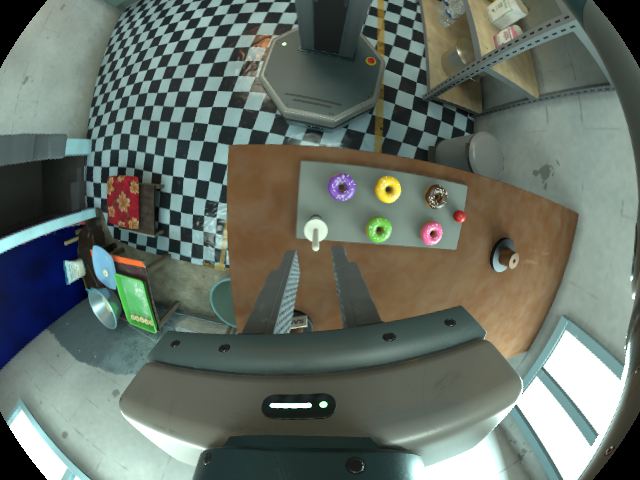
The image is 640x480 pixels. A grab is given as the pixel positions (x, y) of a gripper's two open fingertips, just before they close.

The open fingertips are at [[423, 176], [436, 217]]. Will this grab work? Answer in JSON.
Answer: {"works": true}

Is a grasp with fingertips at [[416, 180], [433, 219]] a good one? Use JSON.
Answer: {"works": false, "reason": "blocked"}

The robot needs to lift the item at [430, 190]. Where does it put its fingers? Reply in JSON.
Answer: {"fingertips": [[430, 213], [435, 178]]}

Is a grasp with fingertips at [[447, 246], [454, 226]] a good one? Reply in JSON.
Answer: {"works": false, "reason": "misses"}

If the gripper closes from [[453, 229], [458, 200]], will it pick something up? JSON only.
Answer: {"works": true}

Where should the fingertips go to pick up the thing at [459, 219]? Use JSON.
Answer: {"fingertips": [[453, 225], [459, 204]]}

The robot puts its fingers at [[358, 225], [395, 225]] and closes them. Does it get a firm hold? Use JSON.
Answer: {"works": true}

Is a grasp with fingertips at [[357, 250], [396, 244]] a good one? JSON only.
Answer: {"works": false, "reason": "misses"}

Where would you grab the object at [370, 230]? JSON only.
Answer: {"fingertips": [[365, 241], [389, 213]]}

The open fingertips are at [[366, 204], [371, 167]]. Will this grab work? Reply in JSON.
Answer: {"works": false, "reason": "slips"}

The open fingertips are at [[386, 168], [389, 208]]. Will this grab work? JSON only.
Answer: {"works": true}

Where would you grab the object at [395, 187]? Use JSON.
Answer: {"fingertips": [[382, 207], [388, 170]]}

